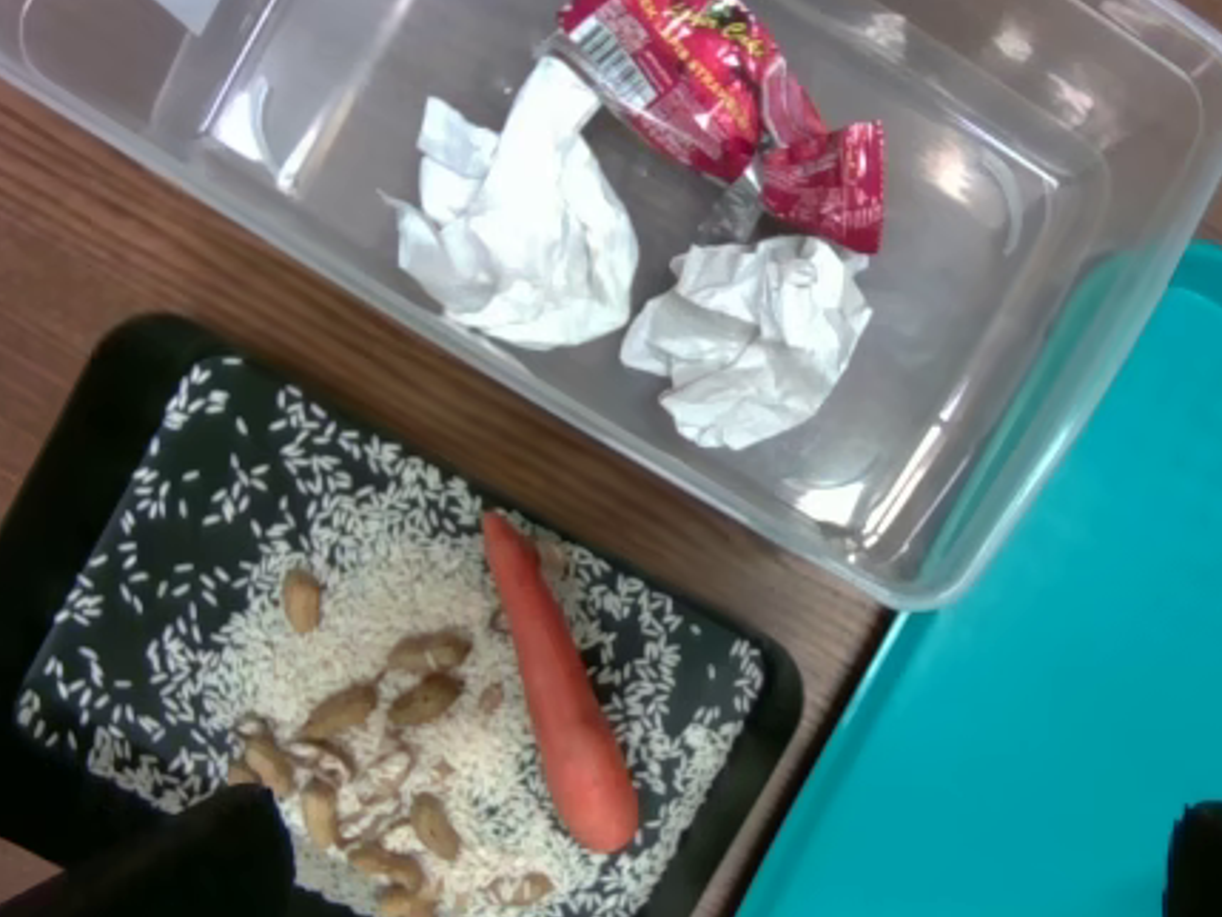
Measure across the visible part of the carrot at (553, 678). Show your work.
Real size ~ 12.8 cm
Edge pixels: (500, 516), (611, 851)
Size in the image = sqrt((611 - 500)**2 + (851 - 516)**2) = 353 px
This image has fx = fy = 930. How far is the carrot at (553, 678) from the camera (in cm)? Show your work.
Depth = focal length * real size / size in the image = 930 * 12.8 / 353 = 33.7 cm
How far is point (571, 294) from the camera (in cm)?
31.0
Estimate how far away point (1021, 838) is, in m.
0.366
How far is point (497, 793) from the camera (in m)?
0.352
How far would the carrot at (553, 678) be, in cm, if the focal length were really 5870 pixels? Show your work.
Depth = focal length * real size / size in the image = 5870 * 12.8 / 353 = 212.8 cm
